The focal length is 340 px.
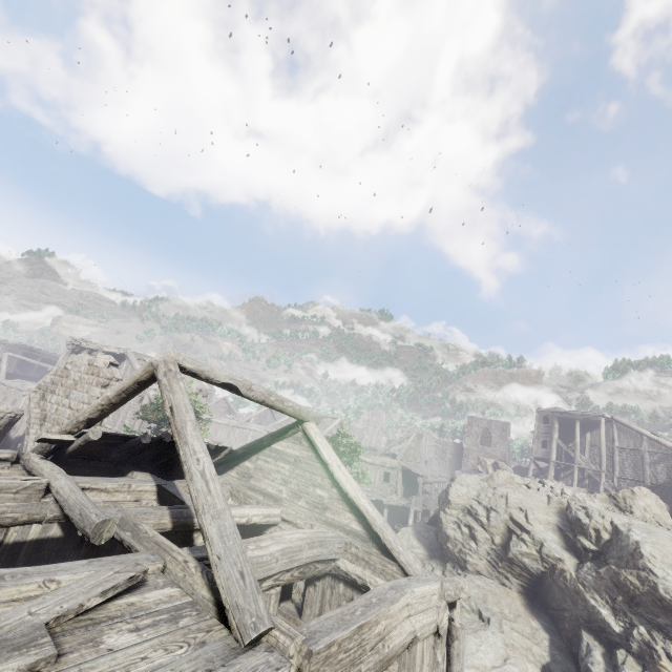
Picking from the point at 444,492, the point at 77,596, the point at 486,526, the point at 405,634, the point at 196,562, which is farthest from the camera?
the point at 444,492

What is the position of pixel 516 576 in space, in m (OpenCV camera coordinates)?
(7.31, 9.78, 13.63)

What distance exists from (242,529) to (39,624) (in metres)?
7.50

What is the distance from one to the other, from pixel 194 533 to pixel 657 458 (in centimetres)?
4146

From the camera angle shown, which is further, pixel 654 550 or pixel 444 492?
pixel 444 492

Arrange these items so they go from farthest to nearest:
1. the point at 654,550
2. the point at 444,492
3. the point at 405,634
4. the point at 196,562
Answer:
the point at 444,492
the point at 654,550
the point at 405,634
the point at 196,562

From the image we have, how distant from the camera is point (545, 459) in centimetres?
3869

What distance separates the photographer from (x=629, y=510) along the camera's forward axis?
16.1 metres

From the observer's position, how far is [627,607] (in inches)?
399

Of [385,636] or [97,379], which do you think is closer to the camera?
[385,636]

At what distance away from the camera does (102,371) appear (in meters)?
11.2

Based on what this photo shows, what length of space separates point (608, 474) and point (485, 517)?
28.5 metres

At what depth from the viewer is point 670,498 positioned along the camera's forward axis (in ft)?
97.5

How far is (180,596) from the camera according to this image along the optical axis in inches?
169

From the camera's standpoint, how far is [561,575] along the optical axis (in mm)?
12203

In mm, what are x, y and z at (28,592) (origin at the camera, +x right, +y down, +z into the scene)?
(-3328, 2782, 3641)

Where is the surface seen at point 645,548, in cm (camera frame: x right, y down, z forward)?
(979, 673, 1064)

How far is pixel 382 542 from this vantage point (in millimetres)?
7578

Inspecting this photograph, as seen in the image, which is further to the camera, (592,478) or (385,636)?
(592,478)

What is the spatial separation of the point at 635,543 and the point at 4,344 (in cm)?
6679

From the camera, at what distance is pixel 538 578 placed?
13.1 m

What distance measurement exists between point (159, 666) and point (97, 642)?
26.5 inches

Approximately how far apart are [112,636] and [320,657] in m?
2.20
